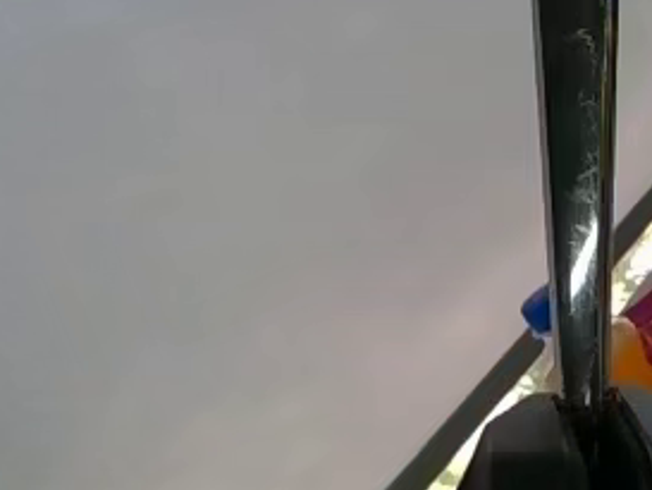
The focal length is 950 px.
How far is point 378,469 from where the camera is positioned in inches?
32.61

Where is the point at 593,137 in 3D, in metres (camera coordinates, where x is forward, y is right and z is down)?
(0.091, 0.026, -0.011)

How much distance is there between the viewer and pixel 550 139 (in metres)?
0.092

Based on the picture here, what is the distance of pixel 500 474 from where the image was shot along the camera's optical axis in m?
0.075

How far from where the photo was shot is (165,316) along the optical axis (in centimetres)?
77.3

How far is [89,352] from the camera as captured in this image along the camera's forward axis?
740mm

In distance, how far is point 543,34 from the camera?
93 mm

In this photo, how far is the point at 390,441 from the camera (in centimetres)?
84.0

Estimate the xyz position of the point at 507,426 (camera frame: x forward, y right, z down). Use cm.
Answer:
(8.5, 1.7, 1.7)

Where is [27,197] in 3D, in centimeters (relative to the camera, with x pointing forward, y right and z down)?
(74.4, -21.6, -3.3)

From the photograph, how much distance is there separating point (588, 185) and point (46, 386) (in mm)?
679

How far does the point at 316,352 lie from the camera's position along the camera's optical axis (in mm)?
826

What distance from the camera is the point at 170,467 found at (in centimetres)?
74.8
